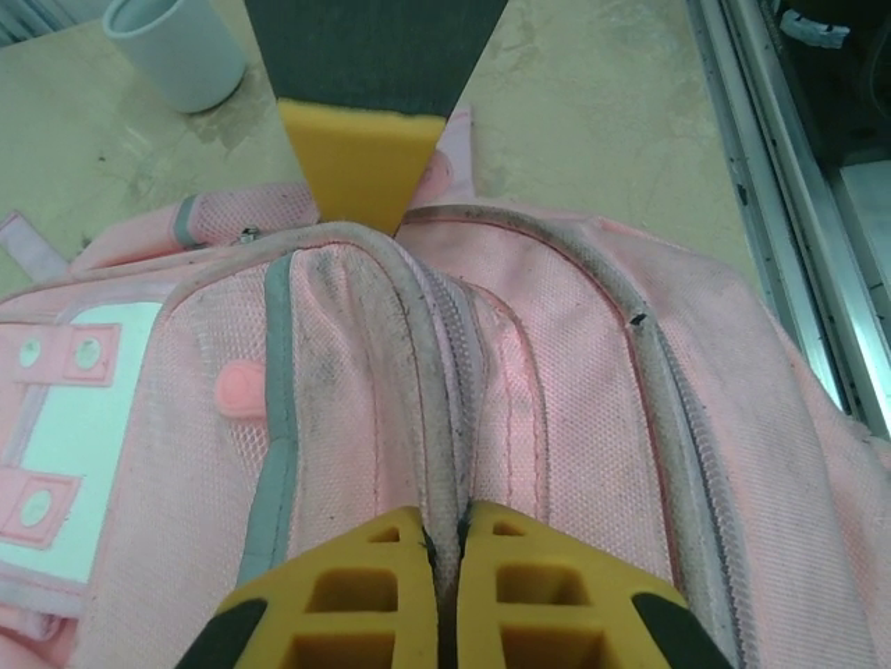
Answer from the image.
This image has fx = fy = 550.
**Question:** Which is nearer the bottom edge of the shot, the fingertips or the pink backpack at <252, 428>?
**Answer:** the fingertips

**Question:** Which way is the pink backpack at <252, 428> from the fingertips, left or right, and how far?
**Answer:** left by 4.5 centimeters

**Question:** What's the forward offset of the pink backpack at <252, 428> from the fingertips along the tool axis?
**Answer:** approximately 3.1 centimeters

